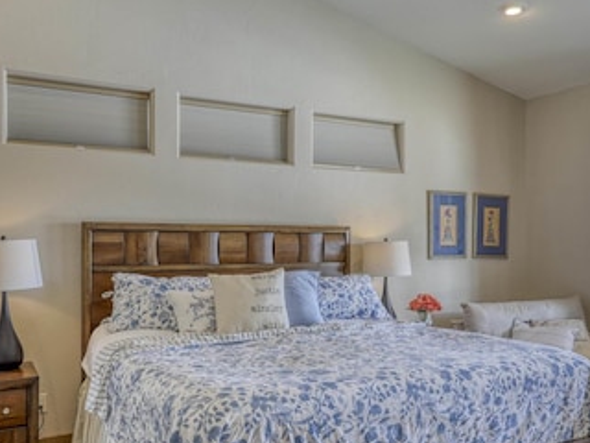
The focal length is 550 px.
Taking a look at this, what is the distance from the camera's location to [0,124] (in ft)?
10.9

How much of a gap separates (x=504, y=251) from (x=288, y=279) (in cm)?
289

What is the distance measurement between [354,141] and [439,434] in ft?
9.81

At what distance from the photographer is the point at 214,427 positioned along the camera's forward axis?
66.6 inches

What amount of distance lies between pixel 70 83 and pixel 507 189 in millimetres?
4086

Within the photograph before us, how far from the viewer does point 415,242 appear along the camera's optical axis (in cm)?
494

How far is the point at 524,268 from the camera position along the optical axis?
5.62m

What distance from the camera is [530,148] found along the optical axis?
221 inches

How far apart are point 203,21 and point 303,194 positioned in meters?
1.46

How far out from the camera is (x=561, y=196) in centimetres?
530

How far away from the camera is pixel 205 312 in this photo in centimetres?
319

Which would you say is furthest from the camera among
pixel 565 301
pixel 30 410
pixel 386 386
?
pixel 565 301

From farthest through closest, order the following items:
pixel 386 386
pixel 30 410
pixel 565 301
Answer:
pixel 565 301 → pixel 30 410 → pixel 386 386

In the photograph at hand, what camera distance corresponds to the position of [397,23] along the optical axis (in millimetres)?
4591

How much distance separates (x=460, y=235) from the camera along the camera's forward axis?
518 centimetres

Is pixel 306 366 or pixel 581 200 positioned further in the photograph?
pixel 581 200

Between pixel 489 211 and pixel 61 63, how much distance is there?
155 inches

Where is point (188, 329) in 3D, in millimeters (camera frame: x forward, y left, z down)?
(3116, 605, 616)

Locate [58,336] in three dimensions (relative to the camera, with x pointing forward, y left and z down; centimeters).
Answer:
(344, 150, 73)

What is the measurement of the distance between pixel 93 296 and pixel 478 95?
12.9ft

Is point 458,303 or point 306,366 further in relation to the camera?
point 458,303

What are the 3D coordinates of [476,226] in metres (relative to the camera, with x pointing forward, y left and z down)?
(5.29, -1.71, 0.05)

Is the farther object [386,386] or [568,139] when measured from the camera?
[568,139]
